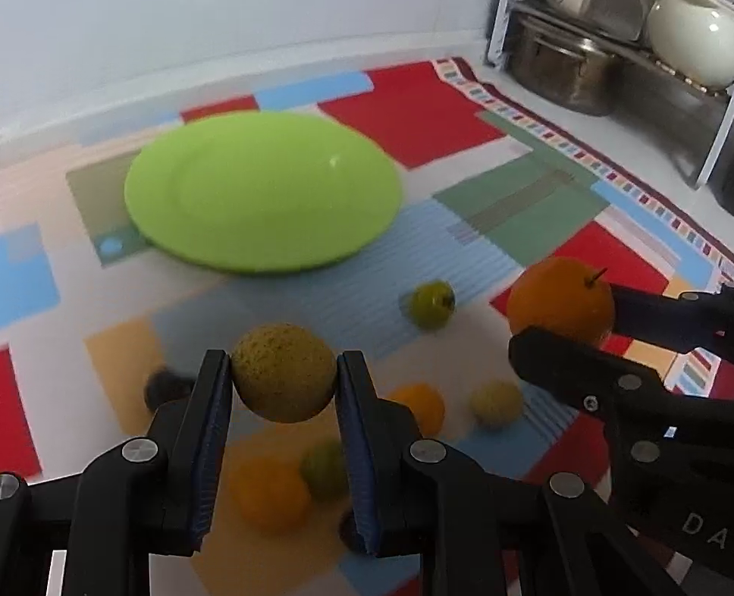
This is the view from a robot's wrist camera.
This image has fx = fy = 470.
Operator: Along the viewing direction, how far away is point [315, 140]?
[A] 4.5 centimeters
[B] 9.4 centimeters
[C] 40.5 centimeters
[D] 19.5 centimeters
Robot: C
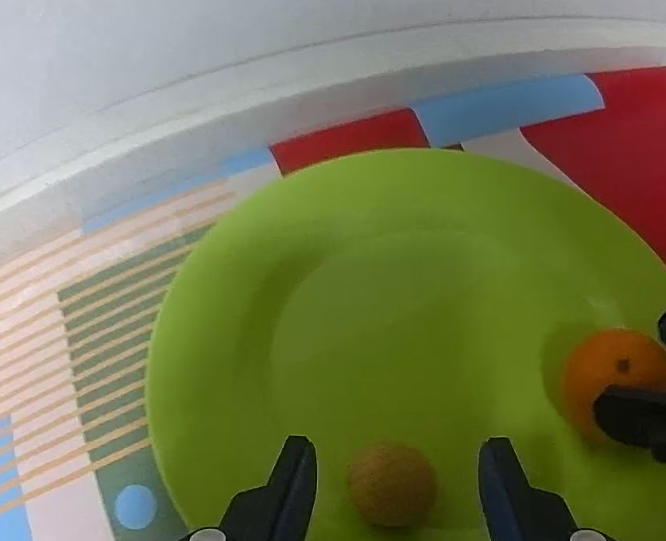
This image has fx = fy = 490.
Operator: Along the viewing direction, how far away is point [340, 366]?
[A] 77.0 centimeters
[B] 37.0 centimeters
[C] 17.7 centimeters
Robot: C
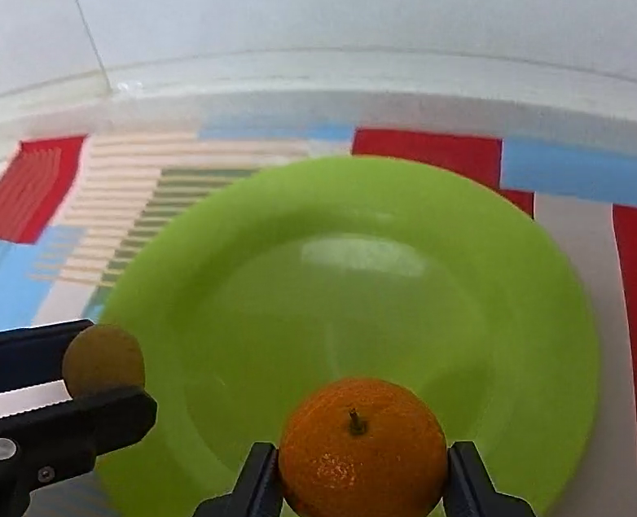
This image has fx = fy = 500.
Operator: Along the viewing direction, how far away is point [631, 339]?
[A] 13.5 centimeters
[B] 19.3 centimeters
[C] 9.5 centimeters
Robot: B
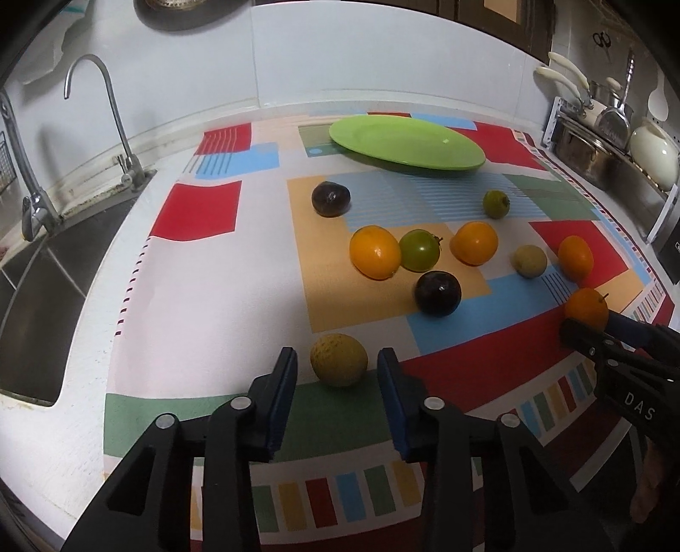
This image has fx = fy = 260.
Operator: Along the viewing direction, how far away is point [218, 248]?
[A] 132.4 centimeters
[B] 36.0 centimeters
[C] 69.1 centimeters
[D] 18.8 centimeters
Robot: D
